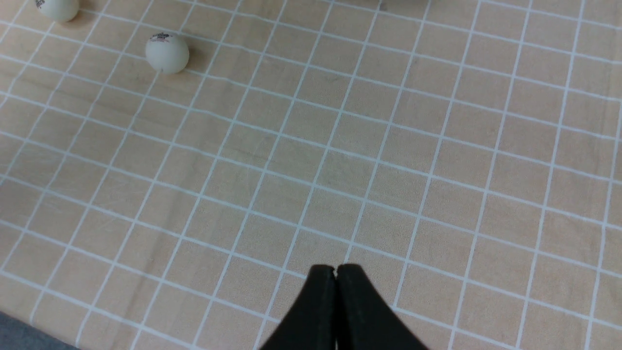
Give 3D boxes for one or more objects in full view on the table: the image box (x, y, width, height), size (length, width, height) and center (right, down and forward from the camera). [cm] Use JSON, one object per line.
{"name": "white ball", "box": [145, 33, 45, 41], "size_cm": [3.6, 2.9, 3.6], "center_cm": [-13.8, -11.4, 43.7]}

